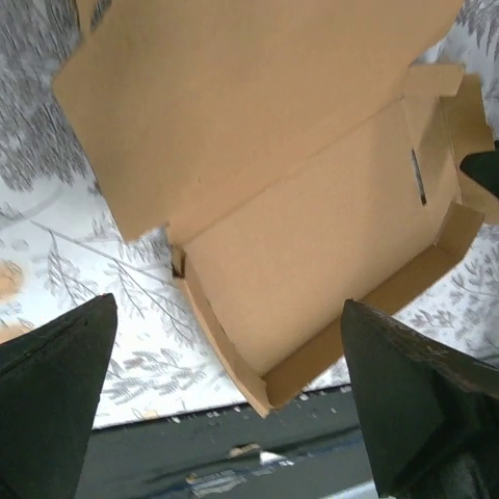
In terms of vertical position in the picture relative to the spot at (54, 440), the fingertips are further up.
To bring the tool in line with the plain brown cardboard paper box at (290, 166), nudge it right.
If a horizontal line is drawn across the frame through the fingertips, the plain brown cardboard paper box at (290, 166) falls above it.
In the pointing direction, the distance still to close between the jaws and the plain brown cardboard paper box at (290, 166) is 14.9 cm.
